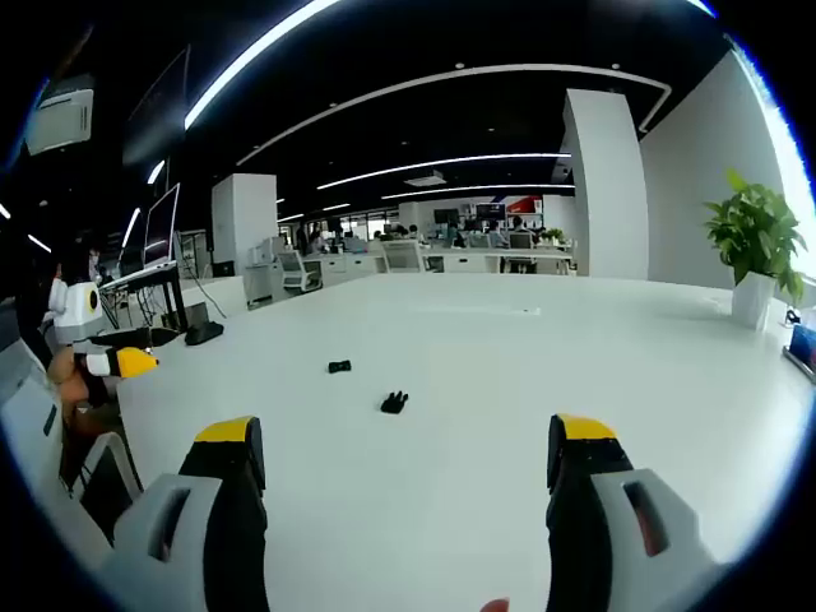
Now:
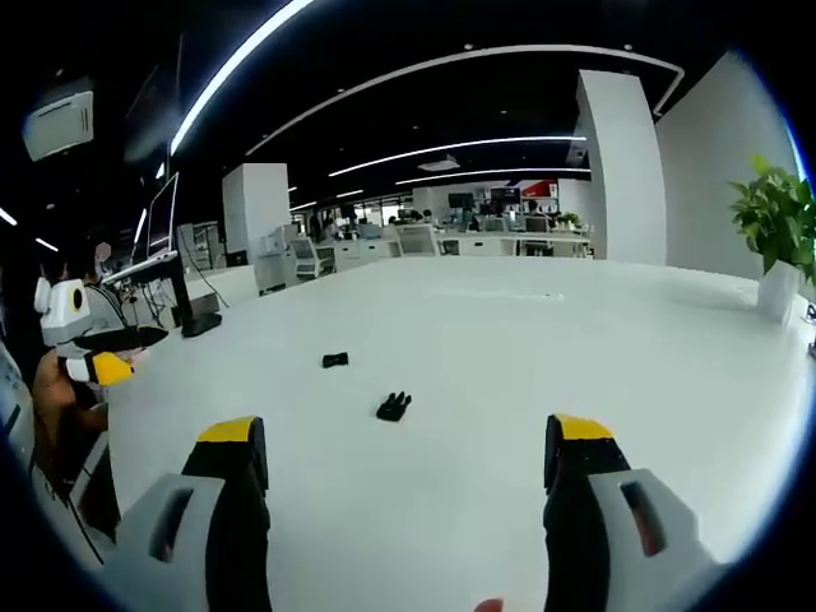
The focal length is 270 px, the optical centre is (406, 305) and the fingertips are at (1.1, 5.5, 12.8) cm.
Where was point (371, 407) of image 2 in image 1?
[373, 405]
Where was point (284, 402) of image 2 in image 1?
[289, 405]
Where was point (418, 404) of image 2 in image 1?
[414, 403]
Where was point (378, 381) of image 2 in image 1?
[378, 384]
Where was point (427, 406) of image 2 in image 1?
[424, 405]
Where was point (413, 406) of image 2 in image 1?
[409, 404]
